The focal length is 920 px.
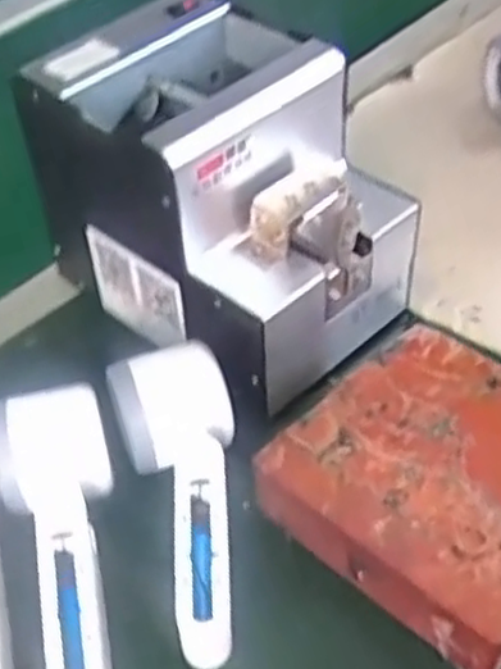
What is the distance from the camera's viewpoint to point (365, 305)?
0.511 meters

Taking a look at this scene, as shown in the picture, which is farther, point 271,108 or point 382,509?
point 271,108

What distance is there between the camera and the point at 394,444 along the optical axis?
0.432 m

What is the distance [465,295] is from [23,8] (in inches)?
20.51

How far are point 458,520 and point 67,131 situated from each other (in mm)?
283

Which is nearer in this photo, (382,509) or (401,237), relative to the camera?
(382,509)

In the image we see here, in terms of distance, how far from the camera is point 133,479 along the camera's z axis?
17.83 inches

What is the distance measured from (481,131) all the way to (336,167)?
21.7cm

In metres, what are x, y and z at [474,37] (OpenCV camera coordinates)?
(0.180, -0.235, 0.776)

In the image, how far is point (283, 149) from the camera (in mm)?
485

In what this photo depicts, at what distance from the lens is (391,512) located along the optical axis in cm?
40.2

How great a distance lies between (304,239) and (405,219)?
6.3 centimetres

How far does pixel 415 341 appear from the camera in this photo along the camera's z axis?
18.88 inches

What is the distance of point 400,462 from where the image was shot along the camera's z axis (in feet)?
1.392

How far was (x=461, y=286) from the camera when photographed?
567 millimetres

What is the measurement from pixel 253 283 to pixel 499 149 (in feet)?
0.965

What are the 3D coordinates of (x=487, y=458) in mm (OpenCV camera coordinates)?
(110, 58, 423)

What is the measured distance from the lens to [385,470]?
1.380ft

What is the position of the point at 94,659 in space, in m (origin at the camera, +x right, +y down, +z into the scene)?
(-0.064, 0.133, 0.363)

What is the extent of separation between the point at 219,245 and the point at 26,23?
481 mm
